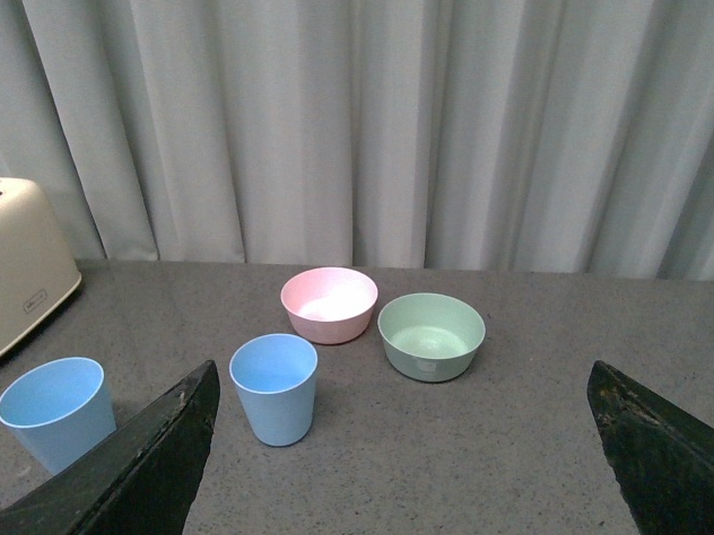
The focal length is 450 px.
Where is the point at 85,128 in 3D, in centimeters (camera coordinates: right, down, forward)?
(-36.1, -18.6, 59.5)

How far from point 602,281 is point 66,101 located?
789 mm

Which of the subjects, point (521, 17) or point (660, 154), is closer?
point (521, 17)

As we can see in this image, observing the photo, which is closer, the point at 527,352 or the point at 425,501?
the point at 425,501

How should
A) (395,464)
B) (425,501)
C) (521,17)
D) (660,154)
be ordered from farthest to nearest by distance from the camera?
(660,154)
(521,17)
(395,464)
(425,501)

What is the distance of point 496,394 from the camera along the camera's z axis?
0.471 metres

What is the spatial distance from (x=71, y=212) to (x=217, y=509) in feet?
1.761

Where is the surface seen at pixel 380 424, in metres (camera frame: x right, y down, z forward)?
(0.023, 0.154, 0.438)

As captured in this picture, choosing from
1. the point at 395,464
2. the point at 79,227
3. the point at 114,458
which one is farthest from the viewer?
the point at 79,227

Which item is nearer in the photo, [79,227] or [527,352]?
[527,352]

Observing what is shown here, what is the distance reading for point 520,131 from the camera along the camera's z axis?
62.1 centimetres

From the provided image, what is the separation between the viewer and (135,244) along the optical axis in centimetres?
71.6

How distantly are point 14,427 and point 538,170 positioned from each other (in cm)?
67.3

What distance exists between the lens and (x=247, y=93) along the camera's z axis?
0.597 meters

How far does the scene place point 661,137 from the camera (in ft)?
2.011

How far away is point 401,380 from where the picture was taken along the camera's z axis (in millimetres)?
490

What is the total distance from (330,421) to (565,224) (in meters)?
0.467

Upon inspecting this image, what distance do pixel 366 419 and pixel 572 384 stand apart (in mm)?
229

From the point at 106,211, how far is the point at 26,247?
14.9 cm

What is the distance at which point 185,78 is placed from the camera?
565 millimetres

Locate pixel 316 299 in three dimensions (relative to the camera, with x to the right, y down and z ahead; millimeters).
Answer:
(-54, 44, 611)

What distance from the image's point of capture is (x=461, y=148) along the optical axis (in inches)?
25.19

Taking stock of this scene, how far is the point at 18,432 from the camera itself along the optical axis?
1.092ft
